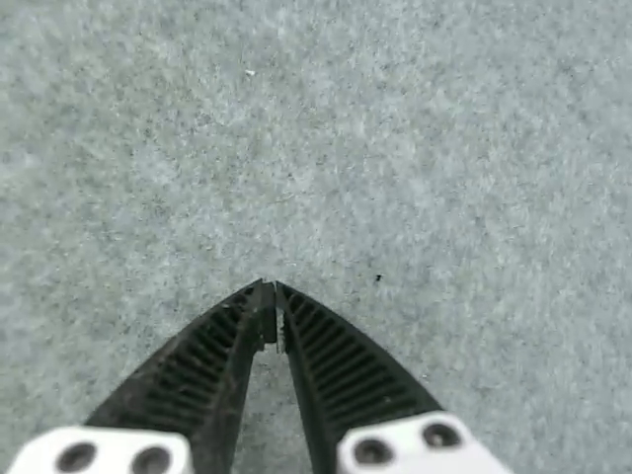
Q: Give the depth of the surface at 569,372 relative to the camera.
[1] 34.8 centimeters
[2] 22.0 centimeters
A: [2]
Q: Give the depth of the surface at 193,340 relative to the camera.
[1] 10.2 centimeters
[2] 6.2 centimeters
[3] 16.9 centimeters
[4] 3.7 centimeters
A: [1]
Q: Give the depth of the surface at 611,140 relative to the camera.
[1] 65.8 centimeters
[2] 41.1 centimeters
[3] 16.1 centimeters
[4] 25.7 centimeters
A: [4]
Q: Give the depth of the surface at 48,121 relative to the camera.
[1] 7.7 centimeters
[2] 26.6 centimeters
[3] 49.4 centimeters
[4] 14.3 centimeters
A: [4]
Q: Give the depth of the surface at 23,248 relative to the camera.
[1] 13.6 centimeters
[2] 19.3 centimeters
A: [1]
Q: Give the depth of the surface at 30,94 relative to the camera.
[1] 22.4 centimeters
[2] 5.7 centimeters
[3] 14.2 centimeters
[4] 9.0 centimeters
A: [3]
